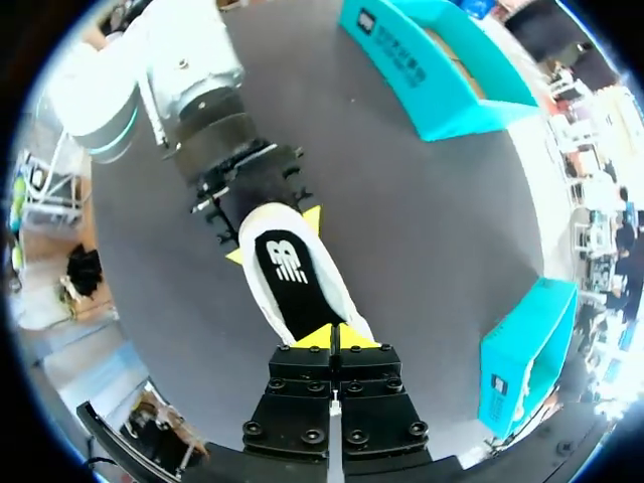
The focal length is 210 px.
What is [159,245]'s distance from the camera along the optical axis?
0.790 feet

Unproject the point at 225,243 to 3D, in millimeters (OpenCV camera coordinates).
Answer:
(-117, -5, 203)

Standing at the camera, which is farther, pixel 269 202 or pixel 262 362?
pixel 262 362

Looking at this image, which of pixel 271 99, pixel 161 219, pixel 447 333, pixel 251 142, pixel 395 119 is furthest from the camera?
pixel 447 333

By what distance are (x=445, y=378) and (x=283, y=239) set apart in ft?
1.344

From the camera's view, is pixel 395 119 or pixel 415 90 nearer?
pixel 415 90

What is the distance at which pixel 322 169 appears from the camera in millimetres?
281

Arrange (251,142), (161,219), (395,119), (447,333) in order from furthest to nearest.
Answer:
1. (447,333)
2. (395,119)
3. (161,219)
4. (251,142)

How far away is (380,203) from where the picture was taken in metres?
0.296

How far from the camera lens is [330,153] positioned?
28.2 cm

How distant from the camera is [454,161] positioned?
1.044 ft

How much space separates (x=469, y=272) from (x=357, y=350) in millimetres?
334

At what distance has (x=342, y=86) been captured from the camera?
280mm

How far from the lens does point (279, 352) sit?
0.276ft

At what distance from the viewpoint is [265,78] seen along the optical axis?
0.848 feet

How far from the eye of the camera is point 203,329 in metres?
0.257

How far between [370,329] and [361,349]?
0.228m

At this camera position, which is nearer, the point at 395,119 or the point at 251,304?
the point at 251,304

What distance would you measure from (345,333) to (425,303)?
257 mm

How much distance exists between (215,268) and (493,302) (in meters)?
0.512

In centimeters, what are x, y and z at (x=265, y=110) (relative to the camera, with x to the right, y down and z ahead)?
(-10.9, -21.1, 26.2)

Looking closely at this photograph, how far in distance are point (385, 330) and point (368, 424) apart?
27.2 cm

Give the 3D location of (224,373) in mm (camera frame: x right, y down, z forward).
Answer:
(-179, 203, 262)
